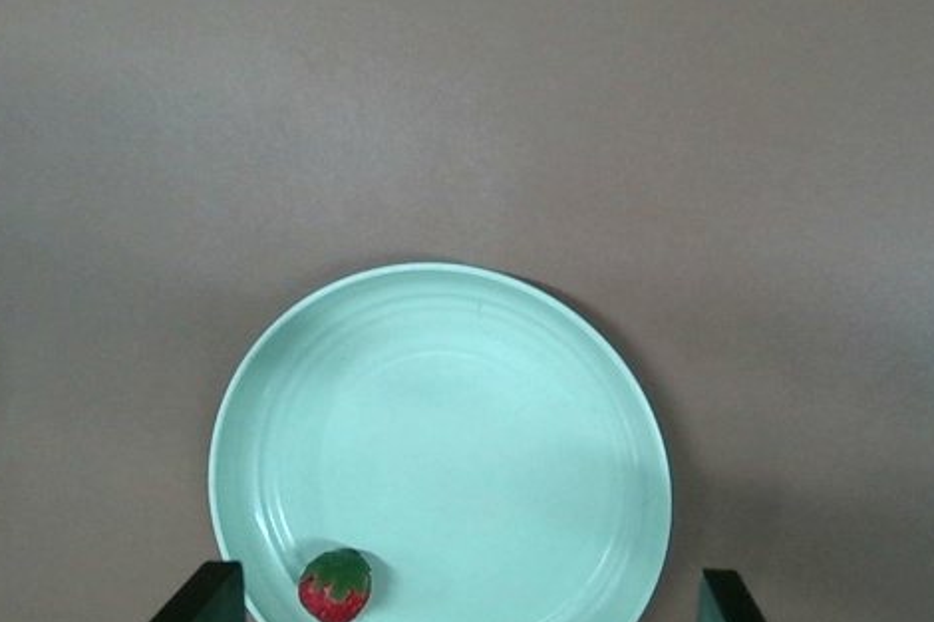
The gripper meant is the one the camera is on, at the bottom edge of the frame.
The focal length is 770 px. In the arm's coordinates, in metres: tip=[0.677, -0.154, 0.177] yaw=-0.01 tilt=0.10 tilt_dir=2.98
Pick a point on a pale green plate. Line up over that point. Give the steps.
Pale green plate: at (473, 432)
Spot straight below the gripper: (537, 433)
Error right in the image ≈ -0.028 m
Error up in the image ≈ 0.001 m
Image right, in the arm's axes = (cos(yaw), sin(yaw)) = (cos(-0.01), sin(-0.01)) = (1.000, -0.010)
Image up, in the arm's axes = (-sin(yaw), cos(yaw)) = (0.010, 1.000)
Move = error right × image right + error up × image up = -0.028 × (1.000, -0.010) + 0.001 × (0.010, 1.000) = (-0.028, 0.001) m
New position = tip + move = (0.677, -0.154) + (-0.028, 0.001) = (0.649, -0.153) m
Distance to move = √((-0.028)² + 0.001²) = 0.028 m
Lined up to begin with (within 0.02 m)? 0.028 ≥ 0.02, so no
